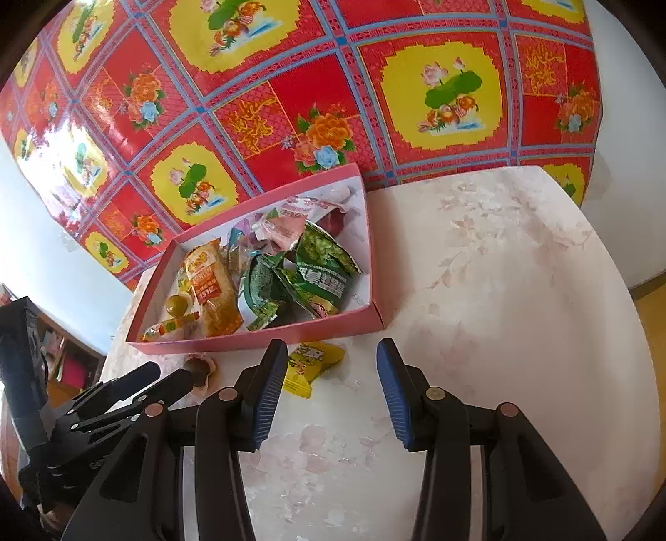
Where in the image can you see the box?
[267, 337]

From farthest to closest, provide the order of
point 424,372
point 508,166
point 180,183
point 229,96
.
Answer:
1. point 180,183
2. point 508,166
3. point 229,96
4. point 424,372

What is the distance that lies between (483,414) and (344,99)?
242 millimetres

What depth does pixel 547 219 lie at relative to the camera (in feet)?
0.502

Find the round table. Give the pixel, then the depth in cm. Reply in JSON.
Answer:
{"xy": [500, 291], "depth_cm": 13.9}

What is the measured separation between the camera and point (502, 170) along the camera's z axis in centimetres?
20.6

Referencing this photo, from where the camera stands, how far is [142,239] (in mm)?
329

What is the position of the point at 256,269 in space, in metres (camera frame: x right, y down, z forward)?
(-0.057, -0.007, 0.180)

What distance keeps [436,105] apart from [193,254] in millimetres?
274

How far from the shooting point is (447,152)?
218 millimetres

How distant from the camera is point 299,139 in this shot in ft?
0.726

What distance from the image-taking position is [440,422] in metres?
0.062

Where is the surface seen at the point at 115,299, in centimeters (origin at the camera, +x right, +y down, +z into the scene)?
(-68.5, 6.6, 58.0)

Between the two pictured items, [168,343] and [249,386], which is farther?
[168,343]

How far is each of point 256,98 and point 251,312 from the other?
7.54 inches

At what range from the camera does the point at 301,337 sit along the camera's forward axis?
0.162 metres

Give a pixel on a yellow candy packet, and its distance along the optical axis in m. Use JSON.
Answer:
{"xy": [310, 366], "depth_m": 0.140}

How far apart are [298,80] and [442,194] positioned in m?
0.168

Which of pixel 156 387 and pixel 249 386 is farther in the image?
pixel 156 387

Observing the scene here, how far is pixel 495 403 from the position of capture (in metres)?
0.104
